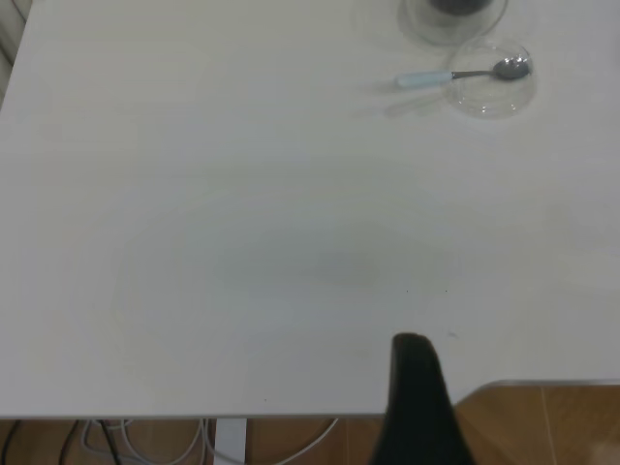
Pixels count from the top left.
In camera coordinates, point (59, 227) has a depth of 51.0 centimetres.
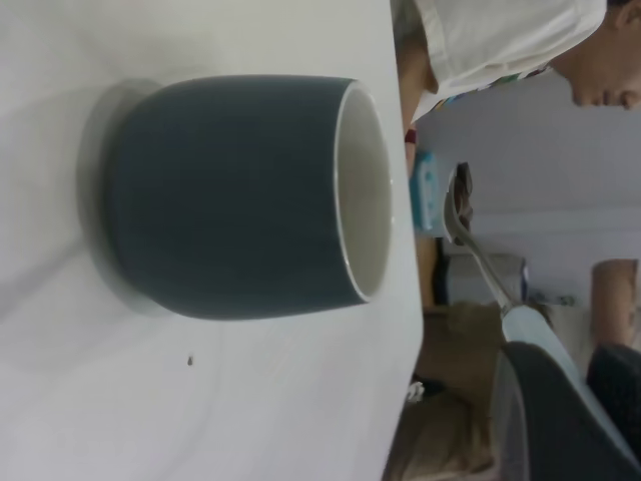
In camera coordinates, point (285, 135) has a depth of 19.2 centimetres.
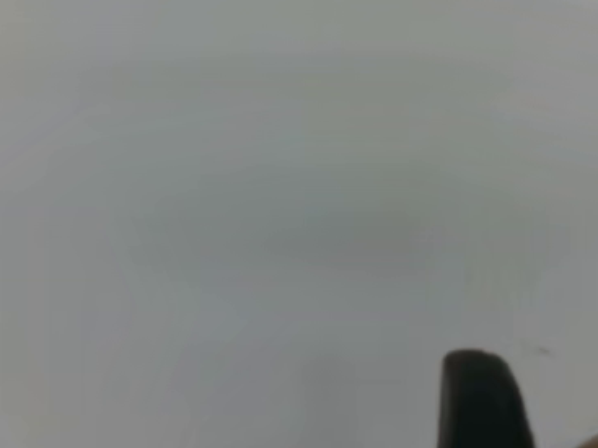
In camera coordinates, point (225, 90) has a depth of 52.7 centimetres.
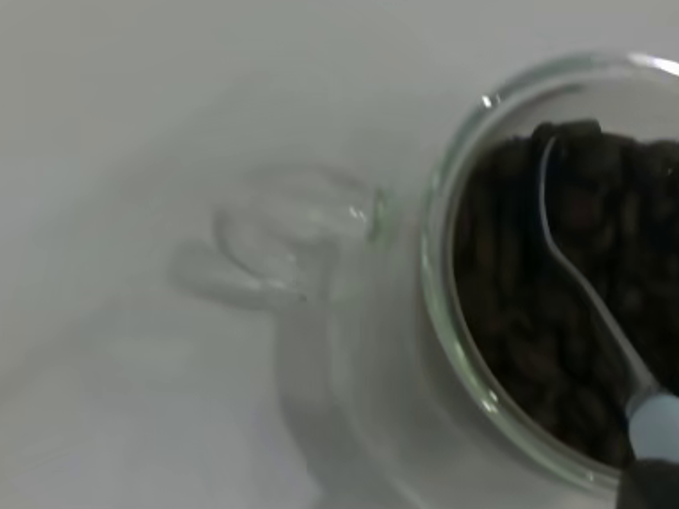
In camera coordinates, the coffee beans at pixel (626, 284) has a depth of 21.0 centimetres.
